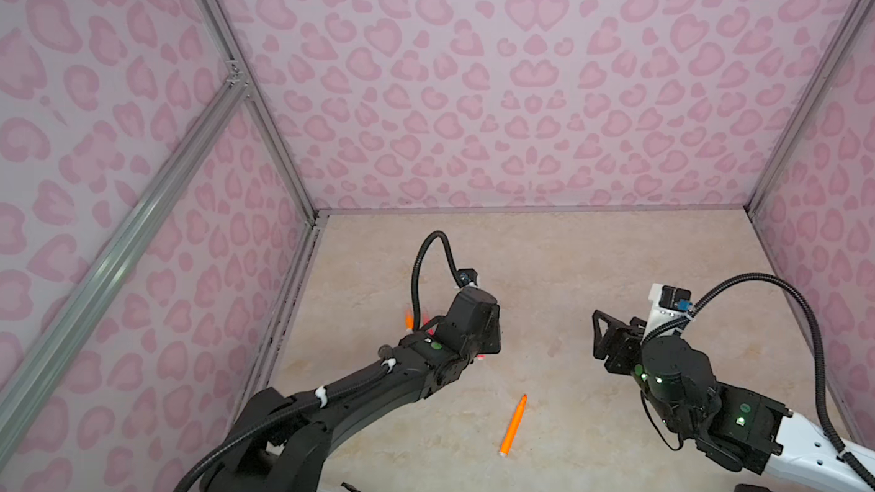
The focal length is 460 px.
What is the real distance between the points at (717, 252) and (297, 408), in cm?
101.2
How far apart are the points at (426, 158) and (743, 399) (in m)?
0.86
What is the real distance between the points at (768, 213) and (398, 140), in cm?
96.5
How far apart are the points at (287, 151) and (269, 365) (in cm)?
49.6
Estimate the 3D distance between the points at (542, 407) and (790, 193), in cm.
78.9
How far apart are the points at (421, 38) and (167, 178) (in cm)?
51.6
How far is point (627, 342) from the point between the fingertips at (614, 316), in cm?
11.0
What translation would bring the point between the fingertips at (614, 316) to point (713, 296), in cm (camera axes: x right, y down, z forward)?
9.8, -4.6, -13.6
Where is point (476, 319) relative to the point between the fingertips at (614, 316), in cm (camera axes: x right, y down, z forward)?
-21.5, -0.5, -5.7
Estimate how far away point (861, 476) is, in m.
0.46
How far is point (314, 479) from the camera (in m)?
0.45
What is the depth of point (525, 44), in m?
0.94
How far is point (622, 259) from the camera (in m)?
1.13
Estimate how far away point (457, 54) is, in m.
0.95
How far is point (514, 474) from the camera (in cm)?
82.3
